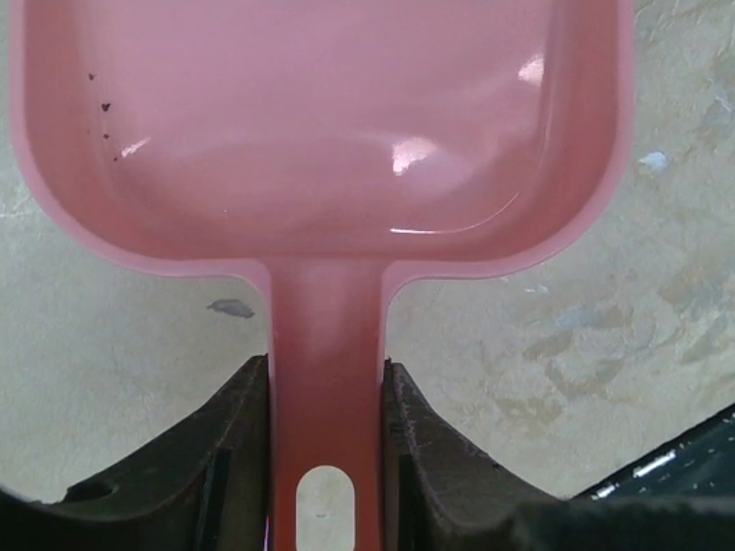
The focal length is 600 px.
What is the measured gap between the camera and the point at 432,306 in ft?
0.67

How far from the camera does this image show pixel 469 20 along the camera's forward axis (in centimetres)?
15.7

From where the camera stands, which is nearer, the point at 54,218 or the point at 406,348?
the point at 54,218

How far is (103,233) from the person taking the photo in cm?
12.9

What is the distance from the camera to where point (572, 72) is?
5.97 inches

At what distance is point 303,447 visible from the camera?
0.12 meters

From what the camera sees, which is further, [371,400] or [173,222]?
[173,222]

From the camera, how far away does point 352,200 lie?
6.29 inches

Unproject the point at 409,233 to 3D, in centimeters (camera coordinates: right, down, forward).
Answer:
(1.1, -1.1, 16.0)

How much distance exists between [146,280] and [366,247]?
77 mm

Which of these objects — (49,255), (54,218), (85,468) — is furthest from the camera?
(85,468)

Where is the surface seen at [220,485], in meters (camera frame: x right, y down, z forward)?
(-0.020, 0.029, 0.081)

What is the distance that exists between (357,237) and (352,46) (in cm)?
5.0

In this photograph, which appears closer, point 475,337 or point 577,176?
point 577,176

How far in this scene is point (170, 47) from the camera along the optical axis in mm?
151

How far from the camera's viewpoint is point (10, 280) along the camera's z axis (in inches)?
7.18

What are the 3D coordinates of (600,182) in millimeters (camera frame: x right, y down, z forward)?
(52, -21, 134)

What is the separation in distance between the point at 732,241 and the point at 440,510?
0.20 meters

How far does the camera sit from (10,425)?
19.6 centimetres

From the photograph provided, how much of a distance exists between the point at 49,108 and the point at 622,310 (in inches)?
7.55

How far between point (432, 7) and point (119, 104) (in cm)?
8.5

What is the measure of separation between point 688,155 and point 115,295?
7.72 inches

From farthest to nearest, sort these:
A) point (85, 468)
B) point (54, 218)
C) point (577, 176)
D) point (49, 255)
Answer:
point (85, 468) → point (49, 255) → point (577, 176) → point (54, 218)
